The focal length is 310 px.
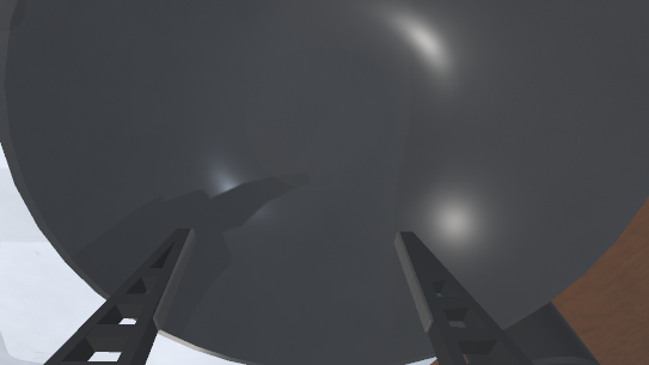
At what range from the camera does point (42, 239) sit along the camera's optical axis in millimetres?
182

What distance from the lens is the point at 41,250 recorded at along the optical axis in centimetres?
18.7

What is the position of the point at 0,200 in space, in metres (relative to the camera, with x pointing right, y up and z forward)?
(-0.186, -0.010, 0.165)

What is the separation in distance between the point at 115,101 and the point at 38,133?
2.6cm

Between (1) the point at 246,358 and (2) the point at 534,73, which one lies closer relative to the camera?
(2) the point at 534,73

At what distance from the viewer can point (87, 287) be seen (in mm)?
207

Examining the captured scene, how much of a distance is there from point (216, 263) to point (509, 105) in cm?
14.2

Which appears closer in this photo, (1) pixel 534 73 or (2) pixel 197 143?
(1) pixel 534 73

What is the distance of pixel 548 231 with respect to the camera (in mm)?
120

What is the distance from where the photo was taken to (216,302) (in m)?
0.142

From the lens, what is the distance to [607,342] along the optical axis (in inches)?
63.13

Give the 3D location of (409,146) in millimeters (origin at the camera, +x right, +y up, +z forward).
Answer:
(40, 18, 154)

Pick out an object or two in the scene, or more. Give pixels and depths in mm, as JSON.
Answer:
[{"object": "bowl", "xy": [336, 133], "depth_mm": 150}]

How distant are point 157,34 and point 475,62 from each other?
4.47 inches

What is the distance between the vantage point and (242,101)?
13.8 cm

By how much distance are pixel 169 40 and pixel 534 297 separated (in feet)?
0.526

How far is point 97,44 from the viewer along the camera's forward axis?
0.085 metres
